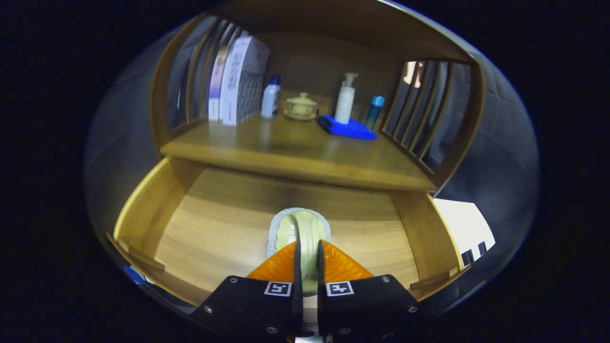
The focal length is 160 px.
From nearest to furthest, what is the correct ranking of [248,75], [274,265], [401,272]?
[274,265] < [401,272] < [248,75]

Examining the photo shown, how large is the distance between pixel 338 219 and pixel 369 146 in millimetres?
203

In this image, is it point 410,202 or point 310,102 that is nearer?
point 410,202

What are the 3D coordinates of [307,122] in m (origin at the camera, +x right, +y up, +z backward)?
(-0.004, 0.169, -0.393)

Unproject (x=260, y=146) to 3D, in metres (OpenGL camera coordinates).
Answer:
(-0.078, 0.059, -0.239)

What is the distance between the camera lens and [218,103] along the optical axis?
0.283 meters

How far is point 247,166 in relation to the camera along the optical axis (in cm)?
19.8

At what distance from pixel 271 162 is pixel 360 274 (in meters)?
0.181

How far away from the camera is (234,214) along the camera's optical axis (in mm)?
256

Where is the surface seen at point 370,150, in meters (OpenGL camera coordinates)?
(0.134, 0.067, -0.314)

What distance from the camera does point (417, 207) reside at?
271mm

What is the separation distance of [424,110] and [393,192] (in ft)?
0.857

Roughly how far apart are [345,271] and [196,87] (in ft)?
1.353

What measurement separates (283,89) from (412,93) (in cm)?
39.2

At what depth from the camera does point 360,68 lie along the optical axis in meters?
0.355

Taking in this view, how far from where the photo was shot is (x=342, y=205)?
326mm

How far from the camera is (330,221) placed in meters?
0.285

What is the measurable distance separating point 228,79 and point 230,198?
27.8cm

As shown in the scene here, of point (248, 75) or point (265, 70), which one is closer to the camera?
point (248, 75)

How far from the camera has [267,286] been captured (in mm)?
61

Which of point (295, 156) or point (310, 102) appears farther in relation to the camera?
point (310, 102)

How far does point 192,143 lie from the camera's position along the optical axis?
0.211 metres

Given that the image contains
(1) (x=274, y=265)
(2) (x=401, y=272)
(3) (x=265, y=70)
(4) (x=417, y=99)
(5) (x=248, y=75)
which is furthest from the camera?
(3) (x=265, y=70)
